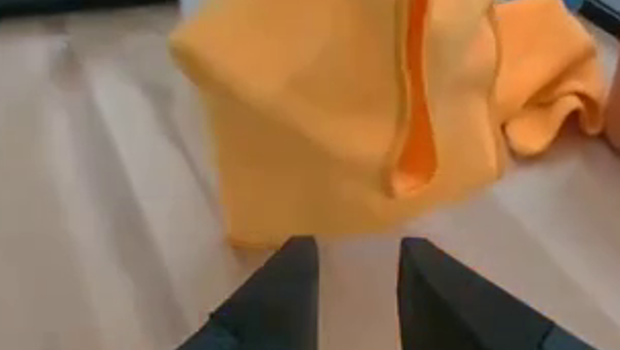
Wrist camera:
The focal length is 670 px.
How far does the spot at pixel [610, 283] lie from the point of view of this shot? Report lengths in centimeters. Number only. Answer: 42.4
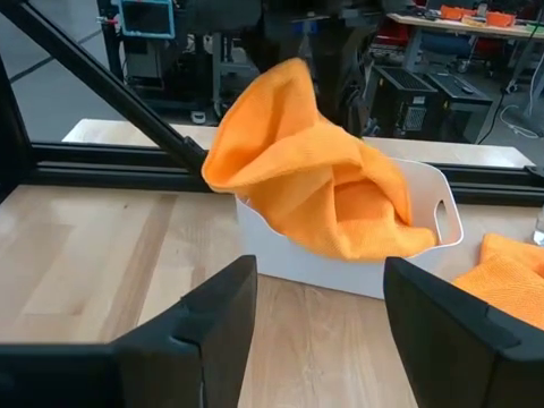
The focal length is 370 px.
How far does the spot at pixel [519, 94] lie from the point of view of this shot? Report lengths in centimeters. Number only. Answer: 345.9
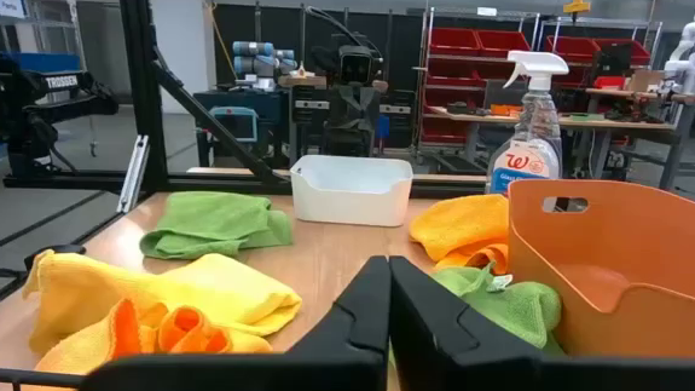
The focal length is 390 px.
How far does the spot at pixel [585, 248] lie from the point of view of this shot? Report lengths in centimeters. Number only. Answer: 48.5
